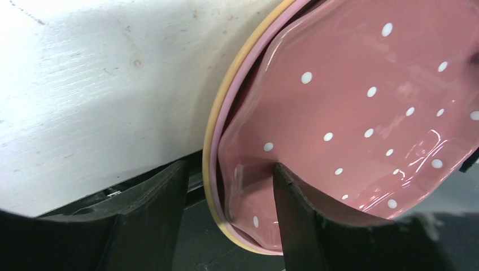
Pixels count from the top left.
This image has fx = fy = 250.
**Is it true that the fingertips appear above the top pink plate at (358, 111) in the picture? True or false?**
false

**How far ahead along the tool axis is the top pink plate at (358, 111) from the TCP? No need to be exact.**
2 centimetres

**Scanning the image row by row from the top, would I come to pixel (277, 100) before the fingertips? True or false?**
true

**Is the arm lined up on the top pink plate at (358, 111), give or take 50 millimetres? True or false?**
false

